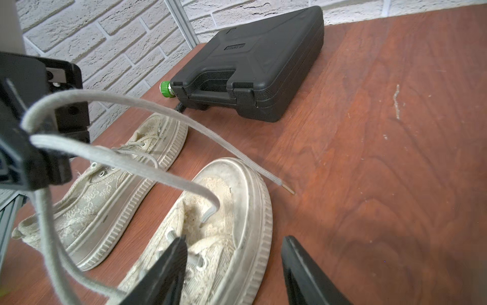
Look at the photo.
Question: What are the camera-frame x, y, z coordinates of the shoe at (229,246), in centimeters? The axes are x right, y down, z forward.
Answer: (-0.4, 6.5, 12.4)

